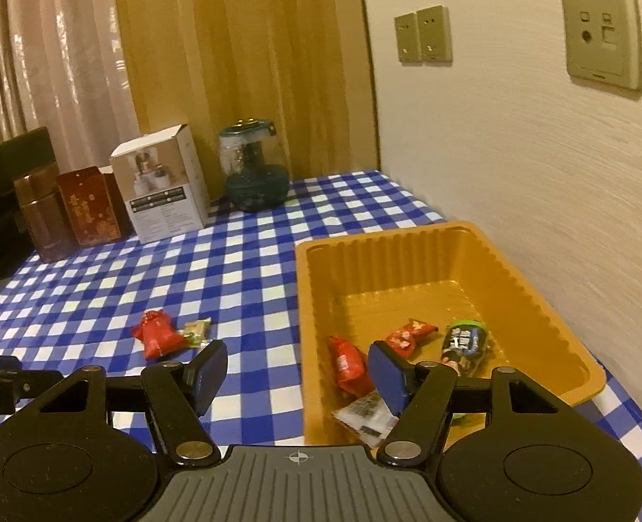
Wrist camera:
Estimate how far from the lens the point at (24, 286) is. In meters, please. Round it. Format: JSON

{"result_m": 0.52}

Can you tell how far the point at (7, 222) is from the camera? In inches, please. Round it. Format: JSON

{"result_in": 30}

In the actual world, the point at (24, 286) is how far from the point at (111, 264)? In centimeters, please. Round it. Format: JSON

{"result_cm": 22}

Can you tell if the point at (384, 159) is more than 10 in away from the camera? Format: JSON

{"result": true}

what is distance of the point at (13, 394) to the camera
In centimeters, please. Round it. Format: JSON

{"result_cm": 13}

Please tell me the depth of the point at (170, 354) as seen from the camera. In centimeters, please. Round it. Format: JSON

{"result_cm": 36}

